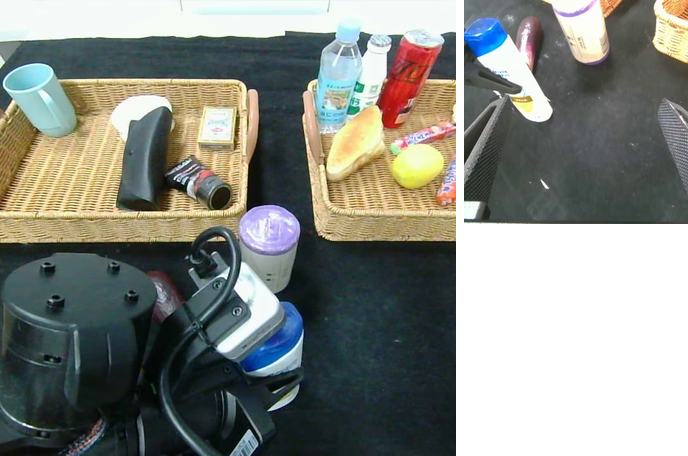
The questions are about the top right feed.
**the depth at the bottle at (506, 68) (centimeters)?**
24cm

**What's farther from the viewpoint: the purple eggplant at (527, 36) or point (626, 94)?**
the purple eggplant at (527, 36)

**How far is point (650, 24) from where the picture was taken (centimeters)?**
35cm

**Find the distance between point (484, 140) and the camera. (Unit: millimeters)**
91mm

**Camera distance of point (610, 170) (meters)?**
0.27m

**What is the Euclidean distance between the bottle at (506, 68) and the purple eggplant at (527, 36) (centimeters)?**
17cm

